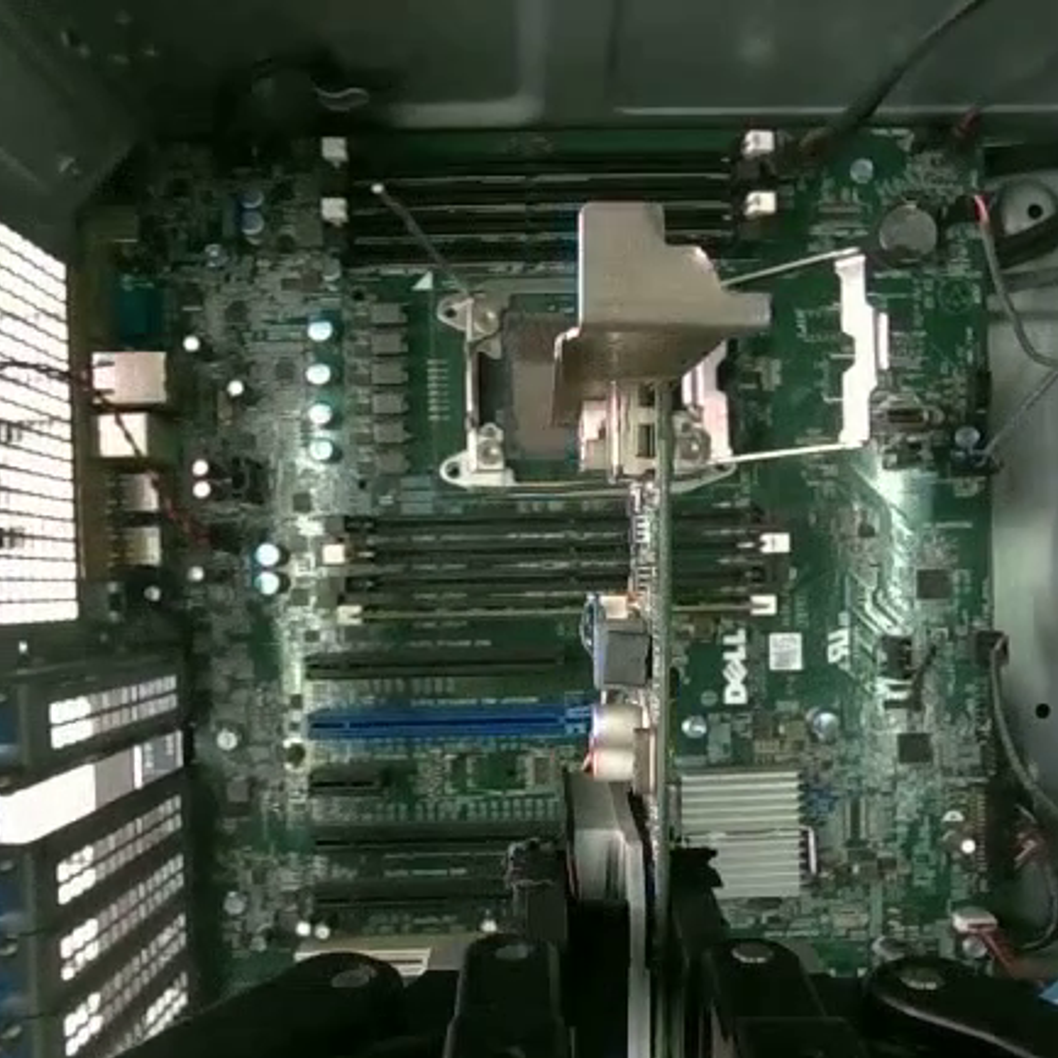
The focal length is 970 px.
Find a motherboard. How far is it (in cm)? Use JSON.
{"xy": [409, 555], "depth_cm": 33.6}
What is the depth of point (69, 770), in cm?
25.4
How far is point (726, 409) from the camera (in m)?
0.33
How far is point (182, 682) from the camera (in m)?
0.33
